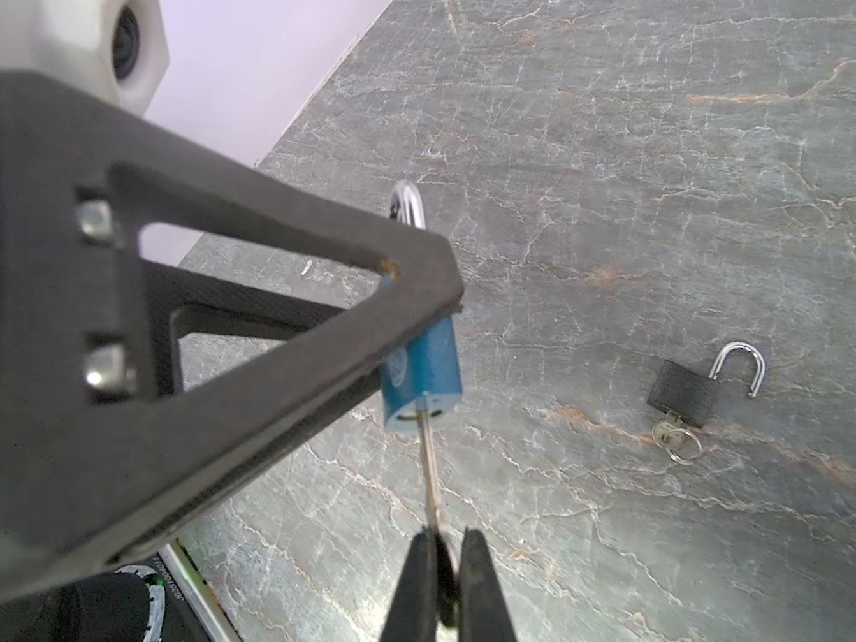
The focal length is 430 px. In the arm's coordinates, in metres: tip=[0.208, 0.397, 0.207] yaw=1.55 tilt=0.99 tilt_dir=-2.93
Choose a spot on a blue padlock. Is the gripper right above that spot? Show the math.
Blue padlock: pixel (421, 381)
Spot straight below the gripper: (549, 554)
Offset right in the image ≈ 0.002 m
Offset up in the image ≈ 0.032 m
Image right, in the arm's axes = (cos(yaw), sin(yaw)) = (cos(1.55), sin(1.55)) = (0.021, 1.000)
Image up, in the arm's axes = (-sin(yaw), cos(yaw)) = (-1.000, 0.021)
Move = offset right · image right + offset up · image up = 0.002 · (0.021, 1.000) + 0.032 · (-1.000, 0.021) = (-0.032, 0.003) m
Target = tip + move = (0.208, 0.397) + (-0.032, 0.003) = (0.176, 0.400) m
Length of the move = √((-0.032)² + 0.003²) = 0.032 m
Lined up (within 0.02 m)? 0.032 ≥ 0.02, so no
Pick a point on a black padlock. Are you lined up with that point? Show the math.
Black padlock: pixel (682, 391)
Spot straight below the gripper: (549, 554)
Offset right in the image ≈ 0.090 m
Offset up in the image ≈ 0.081 m
Image right, in the arm's axes = (cos(yaw), sin(yaw)) = (cos(1.55), sin(1.55)) = (0.021, 1.000)
Image up, in the arm's axes = (-sin(yaw), cos(yaw)) = (-1.000, 0.021)
Move = offset right · image right + offset up · image up = 0.090 · (0.021, 1.000) + 0.081 · (-1.000, 0.021) = (-0.079, 0.092) m
Target = tip + move = (0.208, 0.397) + (-0.079, 0.092) = (0.129, 0.489) m
Length of the move = √((-0.079)² + 0.092²) = 0.121 m
Lined up (within 0.02 m)? 0.121 ≥ 0.02, so no
